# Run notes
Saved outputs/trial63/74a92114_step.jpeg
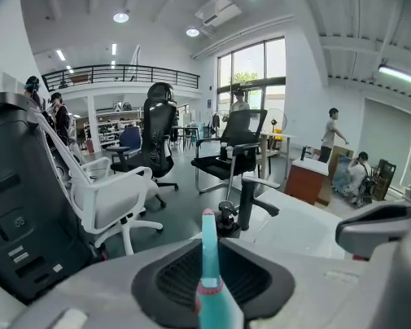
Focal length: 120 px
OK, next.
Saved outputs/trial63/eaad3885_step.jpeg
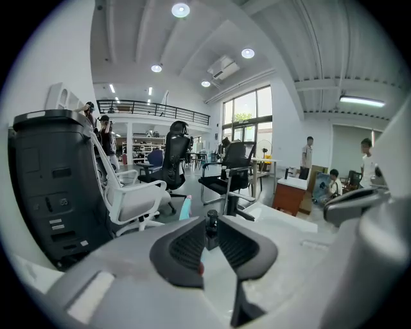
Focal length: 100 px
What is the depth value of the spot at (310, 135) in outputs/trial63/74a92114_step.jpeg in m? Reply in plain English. It's 2.82 metres away.
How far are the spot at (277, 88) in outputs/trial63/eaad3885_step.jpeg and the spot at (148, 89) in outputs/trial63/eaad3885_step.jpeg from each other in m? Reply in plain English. 6.26 metres or so.
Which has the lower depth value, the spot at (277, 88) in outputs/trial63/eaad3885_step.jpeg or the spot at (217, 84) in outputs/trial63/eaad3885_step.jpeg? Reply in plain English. The spot at (277, 88) in outputs/trial63/eaad3885_step.jpeg is closer.
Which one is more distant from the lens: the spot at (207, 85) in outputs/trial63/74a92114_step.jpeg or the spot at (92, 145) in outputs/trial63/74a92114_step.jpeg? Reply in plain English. My answer is the spot at (207, 85) in outputs/trial63/74a92114_step.jpeg.
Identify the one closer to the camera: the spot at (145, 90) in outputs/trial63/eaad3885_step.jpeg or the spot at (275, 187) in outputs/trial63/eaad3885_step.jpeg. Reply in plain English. The spot at (275, 187) in outputs/trial63/eaad3885_step.jpeg, I think.
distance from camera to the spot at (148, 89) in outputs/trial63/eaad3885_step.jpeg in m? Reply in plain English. That's 4.00 metres.
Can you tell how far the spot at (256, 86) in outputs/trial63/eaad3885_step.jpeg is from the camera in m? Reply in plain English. Its depth is about 3.50 metres.
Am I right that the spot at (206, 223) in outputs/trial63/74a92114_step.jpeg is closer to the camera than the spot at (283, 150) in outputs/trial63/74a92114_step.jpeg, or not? Yes
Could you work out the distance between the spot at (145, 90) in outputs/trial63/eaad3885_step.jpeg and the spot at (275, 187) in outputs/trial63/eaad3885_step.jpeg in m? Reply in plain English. 7.01 metres or so.
